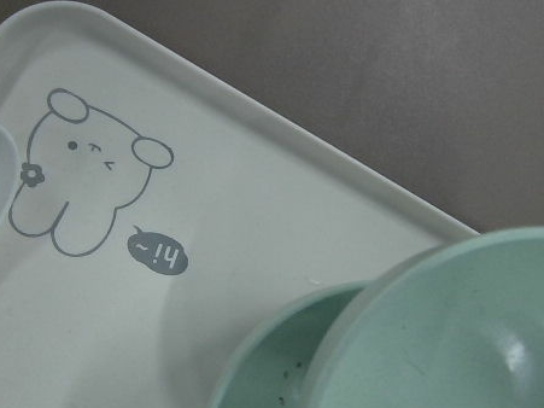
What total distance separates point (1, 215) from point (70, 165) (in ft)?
0.12

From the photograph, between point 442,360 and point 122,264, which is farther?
point 122,264

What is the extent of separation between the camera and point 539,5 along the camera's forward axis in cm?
30.3

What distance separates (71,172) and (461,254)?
0.16 metres

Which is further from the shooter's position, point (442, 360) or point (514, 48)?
point (514, 48)

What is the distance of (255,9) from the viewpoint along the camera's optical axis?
26.3 cm

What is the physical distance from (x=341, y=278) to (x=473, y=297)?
0.284 feet

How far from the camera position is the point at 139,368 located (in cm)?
24.7

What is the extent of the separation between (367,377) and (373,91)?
5.71 inches

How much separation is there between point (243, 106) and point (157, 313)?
3.93 inches

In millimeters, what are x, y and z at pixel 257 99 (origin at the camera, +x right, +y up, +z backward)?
(-7, 49, -263)

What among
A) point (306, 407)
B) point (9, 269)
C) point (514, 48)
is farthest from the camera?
point (514, 48)

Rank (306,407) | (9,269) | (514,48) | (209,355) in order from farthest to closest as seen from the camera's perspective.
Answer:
(514,48), (209,355), (9,269), (306,407)

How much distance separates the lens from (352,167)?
0.26 metres

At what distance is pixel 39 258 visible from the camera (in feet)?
0.78

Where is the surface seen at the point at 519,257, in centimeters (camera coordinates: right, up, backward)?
(8.0, -1.7, -18.6)

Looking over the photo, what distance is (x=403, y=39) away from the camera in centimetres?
28.3

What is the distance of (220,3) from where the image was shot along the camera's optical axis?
25.9 cm

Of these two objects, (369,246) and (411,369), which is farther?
(369,246)

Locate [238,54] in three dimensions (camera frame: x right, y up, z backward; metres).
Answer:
(-0.016, 0.070, -0.261)

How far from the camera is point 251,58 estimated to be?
0.862 ft

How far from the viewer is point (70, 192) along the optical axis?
24.0 cm

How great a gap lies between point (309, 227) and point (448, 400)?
0.323ft
